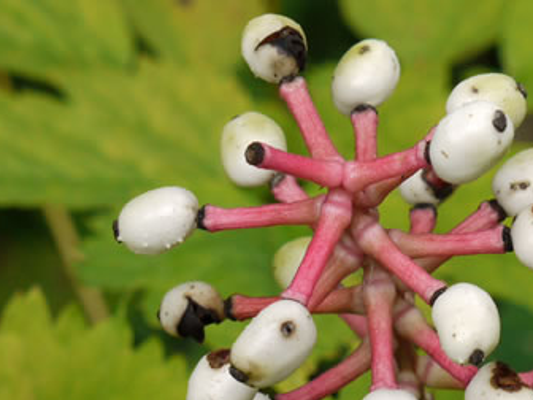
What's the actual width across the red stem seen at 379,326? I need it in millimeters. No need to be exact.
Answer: 2 mm
